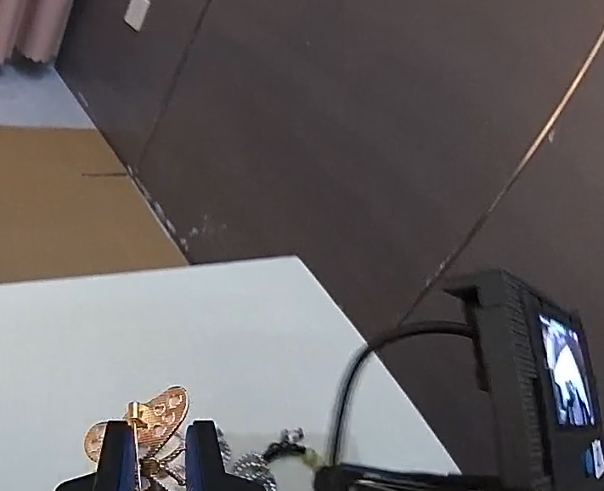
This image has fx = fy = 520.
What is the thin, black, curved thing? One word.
Cable
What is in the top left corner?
It is a pinkish curtain-like fabric.
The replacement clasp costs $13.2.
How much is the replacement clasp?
$13.2
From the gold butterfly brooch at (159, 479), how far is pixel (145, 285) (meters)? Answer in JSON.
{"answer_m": 0.222}
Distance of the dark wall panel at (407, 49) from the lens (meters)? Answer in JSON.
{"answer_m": 0.750}
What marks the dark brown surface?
It has thin straight seam lines and a few pale scuffs.
